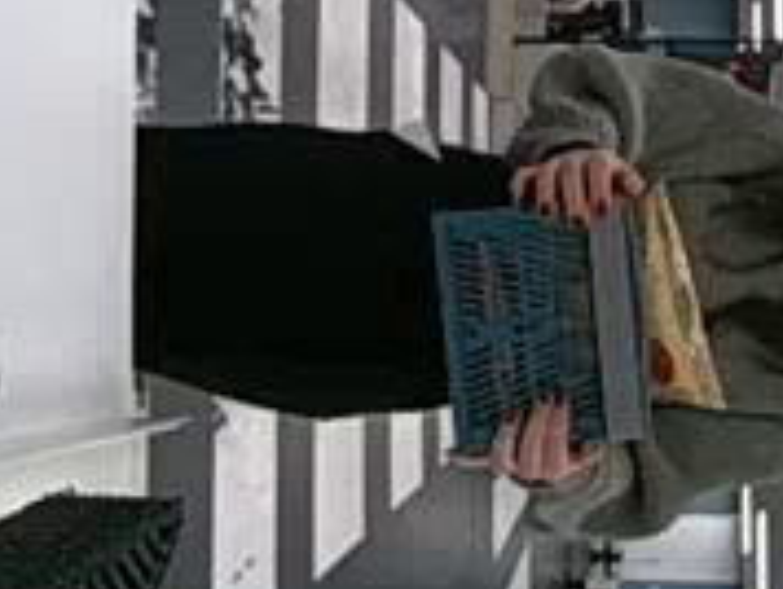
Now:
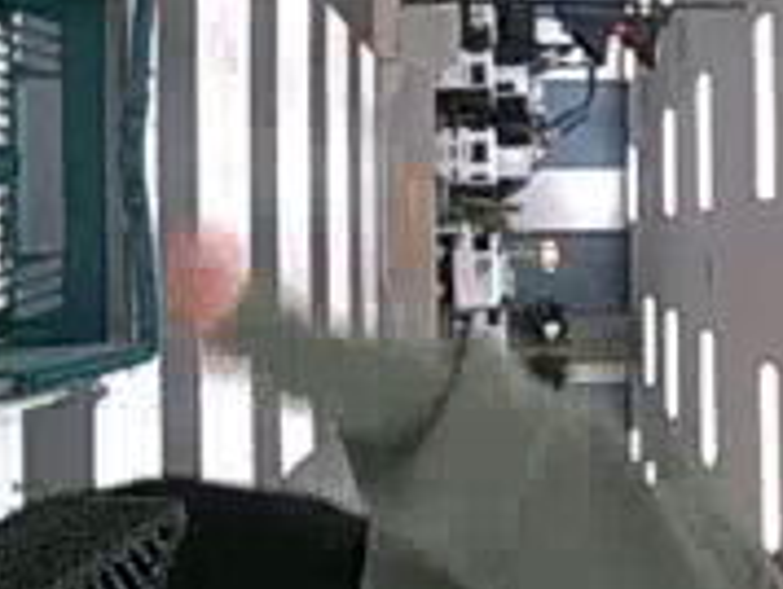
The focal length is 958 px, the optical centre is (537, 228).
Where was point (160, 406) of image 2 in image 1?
[277, 437]
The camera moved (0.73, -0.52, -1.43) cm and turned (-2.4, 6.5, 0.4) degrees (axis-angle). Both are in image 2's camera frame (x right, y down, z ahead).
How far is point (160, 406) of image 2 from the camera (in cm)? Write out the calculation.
In image 1: (277, 437)
Lens distortion: small
With the camera's turn undone = (277, 437) rotated by (2.4, -6.5, -0.4) degrees = (160, 405)
Parallax in y = 405 - 406 = -1 px, too small to triangulate
Estimated depth ≈ 276.9 cm
